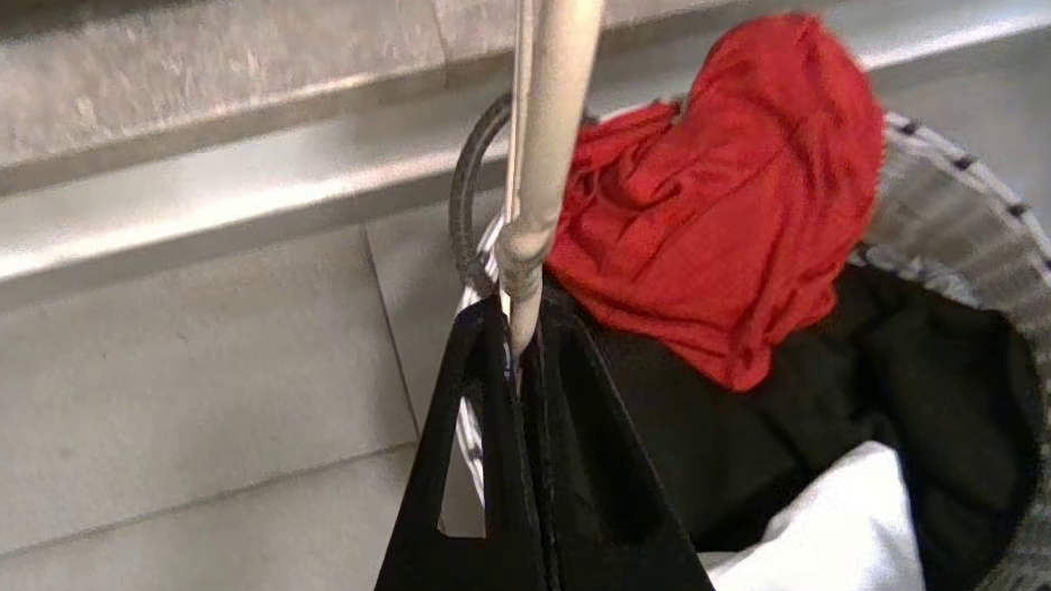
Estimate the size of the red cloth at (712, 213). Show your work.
Actual span ≈ 20.1 cm
Edge pixels: (603, 323), (857, 69)
Span in pixels = √((857 − 603)² + (323 − 69)²) = 359 px
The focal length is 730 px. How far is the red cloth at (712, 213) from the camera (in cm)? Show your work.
Depth = focal length × actual span ÷ span in pixels = 730 × 20.1 ÷ 359 = 40.9 cm
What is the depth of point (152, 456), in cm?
73.2
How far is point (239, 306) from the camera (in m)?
0.76
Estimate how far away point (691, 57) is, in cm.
59.9
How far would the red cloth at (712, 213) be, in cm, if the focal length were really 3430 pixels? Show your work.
Depth = focal length × actual span ÷ span in pixels = 3430 × 20.1 ÷ 359 = 192.0 cm
